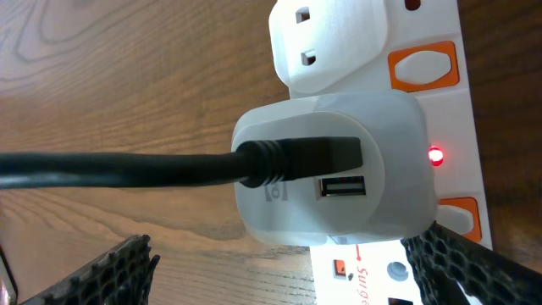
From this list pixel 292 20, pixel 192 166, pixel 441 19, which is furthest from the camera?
pixel 292 20

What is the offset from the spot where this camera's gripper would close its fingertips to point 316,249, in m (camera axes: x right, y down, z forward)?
(0.021, 0.008, 0.025)

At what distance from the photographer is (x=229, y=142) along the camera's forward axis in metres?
0.175

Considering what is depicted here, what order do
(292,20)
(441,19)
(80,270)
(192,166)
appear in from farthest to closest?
(292,20) → (441,19) → (80,270) → (192,166)

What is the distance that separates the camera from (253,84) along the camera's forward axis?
0.162 m

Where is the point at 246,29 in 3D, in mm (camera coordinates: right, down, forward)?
(-13, -72, 162)

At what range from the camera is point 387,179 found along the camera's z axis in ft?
0.236

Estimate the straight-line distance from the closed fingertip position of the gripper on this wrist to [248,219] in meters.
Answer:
0.013

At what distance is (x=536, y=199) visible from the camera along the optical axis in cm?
9.8

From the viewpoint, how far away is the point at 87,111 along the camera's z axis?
275 millimetres

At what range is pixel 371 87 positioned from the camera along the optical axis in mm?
102

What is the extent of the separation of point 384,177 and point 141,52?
0.708ft

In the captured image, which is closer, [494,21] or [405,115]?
[405,115]

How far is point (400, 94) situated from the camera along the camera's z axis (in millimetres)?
77

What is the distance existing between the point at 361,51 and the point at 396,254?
7.6 cm

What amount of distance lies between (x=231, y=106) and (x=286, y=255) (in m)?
0.095

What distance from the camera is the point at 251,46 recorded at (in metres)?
0.161

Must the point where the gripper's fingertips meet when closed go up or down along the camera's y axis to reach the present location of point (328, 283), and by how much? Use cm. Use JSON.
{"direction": "down", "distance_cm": 2.2}

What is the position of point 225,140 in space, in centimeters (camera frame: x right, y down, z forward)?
(-2.7, -0.7, 17.7)

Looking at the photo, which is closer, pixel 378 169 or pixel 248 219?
pixel 378 169

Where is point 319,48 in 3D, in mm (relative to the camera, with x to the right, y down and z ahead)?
(20, -41, 109)

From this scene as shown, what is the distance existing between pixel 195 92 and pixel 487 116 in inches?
6.34

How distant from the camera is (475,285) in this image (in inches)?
2.66

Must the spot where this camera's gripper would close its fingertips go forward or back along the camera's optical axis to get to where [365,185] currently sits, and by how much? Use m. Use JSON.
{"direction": "back", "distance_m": 0.020}

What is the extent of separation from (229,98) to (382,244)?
0.119m

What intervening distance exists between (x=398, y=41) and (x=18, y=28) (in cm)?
47.8

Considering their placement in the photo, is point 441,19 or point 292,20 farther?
point 292,20
